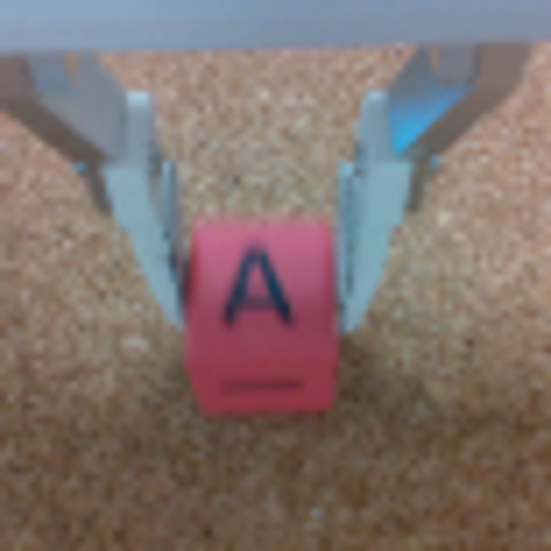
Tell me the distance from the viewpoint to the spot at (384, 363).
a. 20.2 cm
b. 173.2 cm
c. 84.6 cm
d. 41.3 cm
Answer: a
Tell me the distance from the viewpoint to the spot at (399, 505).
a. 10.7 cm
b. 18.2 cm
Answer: b
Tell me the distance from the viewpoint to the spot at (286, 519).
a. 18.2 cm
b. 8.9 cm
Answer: a
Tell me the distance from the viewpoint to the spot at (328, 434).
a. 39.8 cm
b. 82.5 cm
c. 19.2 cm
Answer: c
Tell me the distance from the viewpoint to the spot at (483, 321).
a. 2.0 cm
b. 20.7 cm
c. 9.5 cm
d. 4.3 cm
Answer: b
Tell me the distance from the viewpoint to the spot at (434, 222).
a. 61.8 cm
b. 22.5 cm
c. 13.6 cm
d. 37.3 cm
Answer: b
